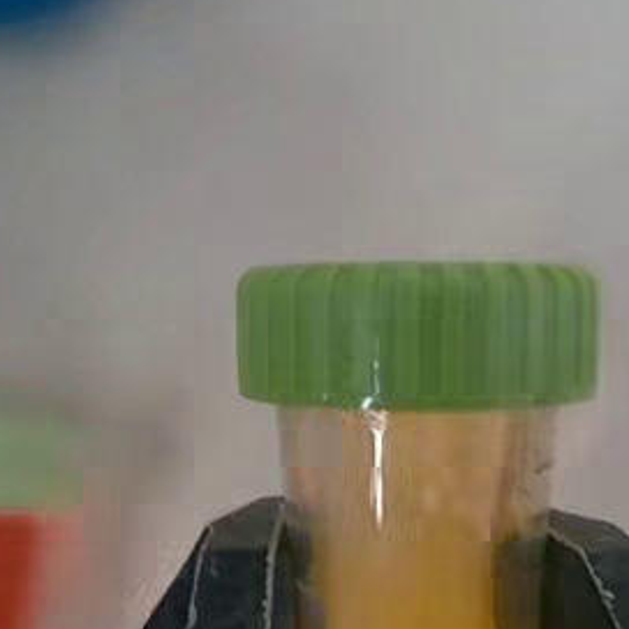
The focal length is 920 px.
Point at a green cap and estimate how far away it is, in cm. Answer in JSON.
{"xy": [334, 336], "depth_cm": 8.2}
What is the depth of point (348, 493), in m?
0.08
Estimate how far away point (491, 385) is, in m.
0.08
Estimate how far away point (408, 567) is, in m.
0.08
